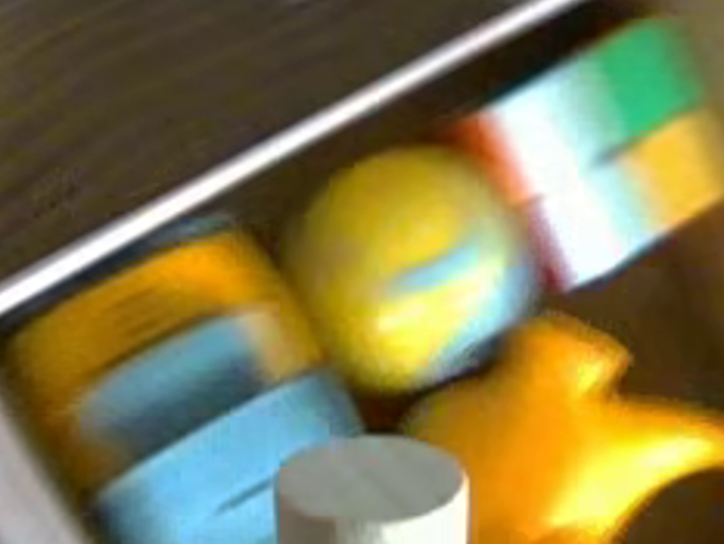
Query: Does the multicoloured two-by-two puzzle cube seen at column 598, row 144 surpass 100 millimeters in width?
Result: no
